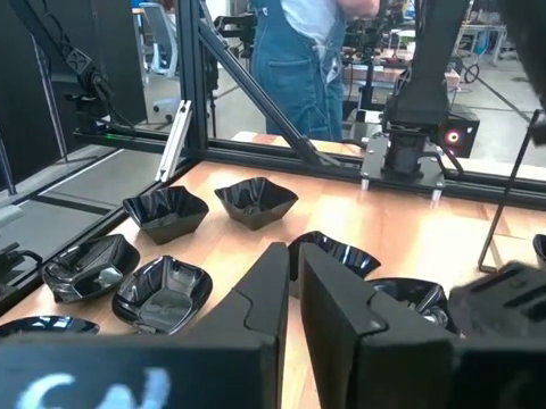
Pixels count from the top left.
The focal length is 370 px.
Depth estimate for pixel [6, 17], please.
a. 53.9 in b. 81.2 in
b

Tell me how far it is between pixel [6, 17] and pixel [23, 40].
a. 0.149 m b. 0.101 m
a

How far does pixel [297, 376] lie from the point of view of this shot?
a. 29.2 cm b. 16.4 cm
a

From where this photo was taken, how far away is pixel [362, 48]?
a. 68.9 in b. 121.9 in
a

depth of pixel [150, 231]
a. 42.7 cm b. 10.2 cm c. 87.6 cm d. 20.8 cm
a

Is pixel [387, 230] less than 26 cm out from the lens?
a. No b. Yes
a

